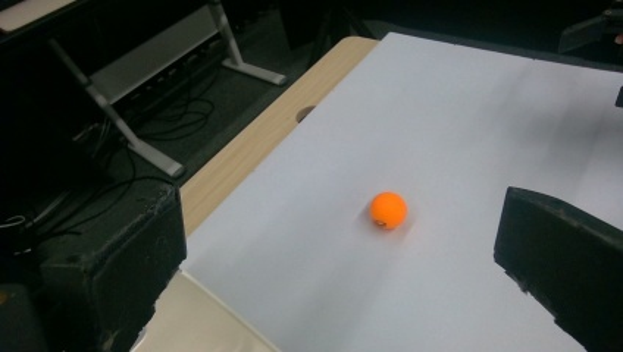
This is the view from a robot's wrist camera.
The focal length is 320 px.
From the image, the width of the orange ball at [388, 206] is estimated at 37 mm.
